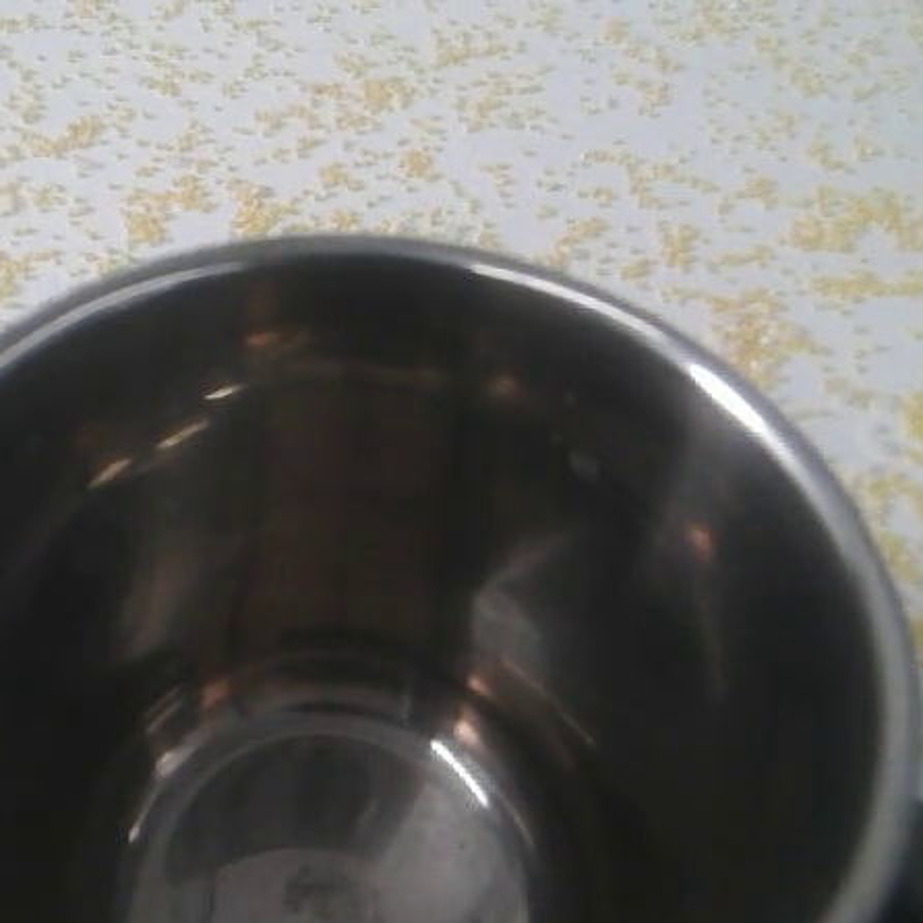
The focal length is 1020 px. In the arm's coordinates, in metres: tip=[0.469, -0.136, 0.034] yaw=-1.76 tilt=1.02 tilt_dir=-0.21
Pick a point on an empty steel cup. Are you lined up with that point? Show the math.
Empty steel cup: pixel (359, 623)
Where the gripper would land if lowered vertically: (320, 777)
Error right in the image ≈ 0.005 m
Error up in the image ≈ 0.015 m
Image right, in the arm's axes = (cos(yaw), sin(yaw)) = (cos(-1.76), sin(-1.76)) = (-0.188, -0.982)
Image up, in the arm's axes = (-sin(yaw), cos(yaw)) = (0.982, -0.188)
Move = error right · image right + error up · image up = 0.005 · (-0.188, -0.982) + 0.015 · (0.982, -0.188) = (0.014, -0.008) m
New position = tip + move = (0.469, -0.136) + (0.014, -0.008) = (0.483, -0.144) m
Distance to move = √(0.014² + (-0.008)²) = 0.016 m
Lined up (within 0.02 m)? 0.016 < 0.02, so yes
